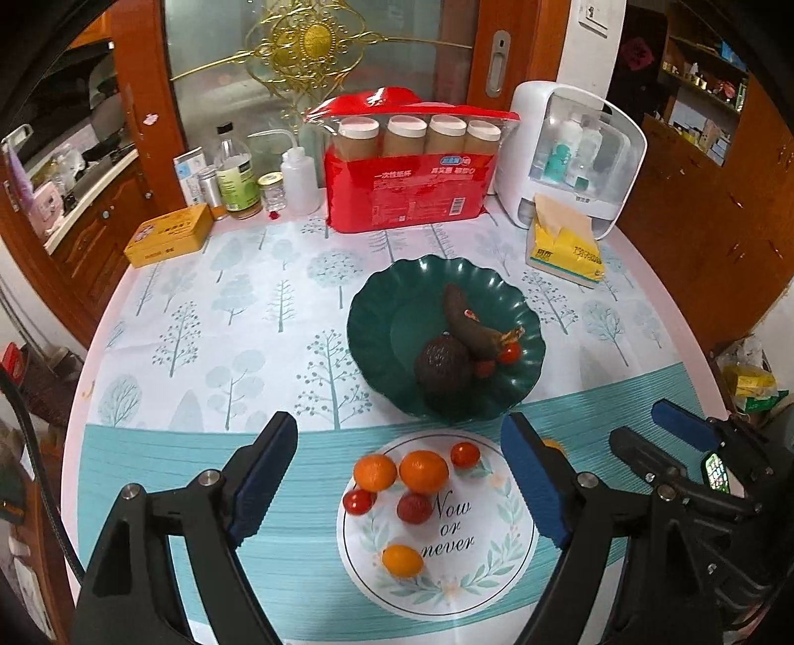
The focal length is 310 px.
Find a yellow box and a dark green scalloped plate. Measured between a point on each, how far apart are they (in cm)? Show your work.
Yellow box: pixel (174, 233), depth ~ 42.8 cm
Dark green scalloped plate: pixel (395, 312), depth ~ 39.2 cm
Gap across the image ~ 43.2 cm
Depth gap = 42.8 - 39.2 = 3.6 cm
Straight-line distance = sqrt(gap across the image**2 + depth gap**2) = sqrt(43.2**2 + 3.6**2) = 43.3 cm
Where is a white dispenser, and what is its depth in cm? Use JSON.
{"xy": [594, 180], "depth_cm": 42.8}
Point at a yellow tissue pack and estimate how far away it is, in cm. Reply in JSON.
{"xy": [561, 245], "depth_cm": 42.4}
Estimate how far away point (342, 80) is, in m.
0.424
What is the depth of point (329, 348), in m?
0.363
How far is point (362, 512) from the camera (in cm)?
24.5
